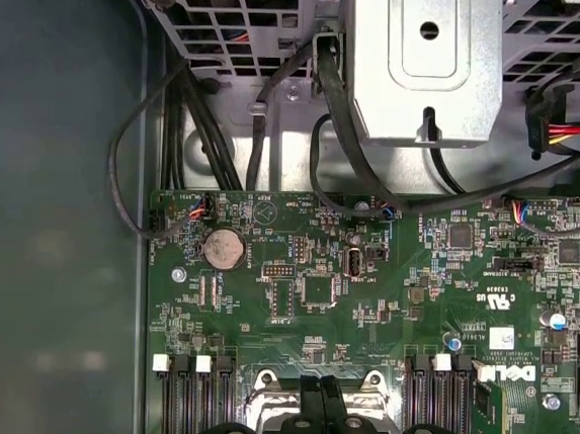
- distance from camera to the motherboard at <379, 300>?
- Somewhere near 20.6 cm.
- Work out which of the spot at pixel <36, 81> and the spot at pixel <303, 60> is closer to the camera.
- Closer: the spot at pixel <36, 81>
- If I'm looking through this camera, how far away is the spot at pixel <216, 245>?
- It's 20.2 cm away.
- What distance is the spot at pixel <190, 346> from the camera at?
- Roughly 20.6 cm from the viewpoint.
- Camera-to-spot at pixel <30, 18> range?
- 12.2 cm, roughly.
- please estimate depth for the spot at pixel <193, 329>
- That's 20.7 cm.
- How far from the camera would you say the spot at pixel <450, 17> is?
- The depth is 12.8 cm.
- how far away is the motherboard at <379, 300> from the spot at pixel <30, 18>
- About 18.2 cm.
